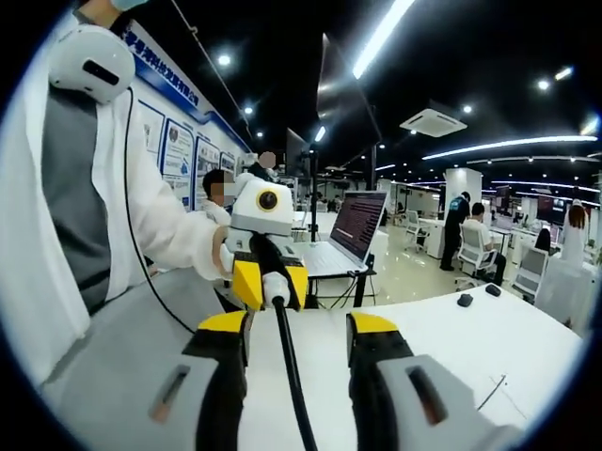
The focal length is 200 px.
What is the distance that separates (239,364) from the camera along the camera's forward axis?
64 millimetres

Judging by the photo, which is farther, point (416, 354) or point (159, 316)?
point (416, 354)

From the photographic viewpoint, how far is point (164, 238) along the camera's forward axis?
0.29 m

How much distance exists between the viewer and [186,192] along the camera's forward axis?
225.5 cm

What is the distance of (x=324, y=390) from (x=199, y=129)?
313.3cm

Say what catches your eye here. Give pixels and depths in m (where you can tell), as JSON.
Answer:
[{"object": "cable", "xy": [288, 367]}, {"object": "gland", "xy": [277, 288], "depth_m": 0.140}]

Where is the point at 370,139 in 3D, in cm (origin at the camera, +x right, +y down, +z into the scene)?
(17.8, -22.3, 45.2)

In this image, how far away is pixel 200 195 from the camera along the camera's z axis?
8.676ft

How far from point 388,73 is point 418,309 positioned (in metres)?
2.83

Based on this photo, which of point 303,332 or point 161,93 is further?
point 161,93

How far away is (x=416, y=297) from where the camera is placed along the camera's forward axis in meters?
2.08

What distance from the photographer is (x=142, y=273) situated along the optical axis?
0.772 ft

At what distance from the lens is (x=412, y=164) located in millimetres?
5265

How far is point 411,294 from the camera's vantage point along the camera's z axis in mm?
2152

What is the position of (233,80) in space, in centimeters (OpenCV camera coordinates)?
(-105.1, -231.1, 237.7)

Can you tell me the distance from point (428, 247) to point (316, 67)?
4102mm

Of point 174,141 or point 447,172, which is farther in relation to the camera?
point 447,172

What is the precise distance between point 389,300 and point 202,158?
320.8 centimetres
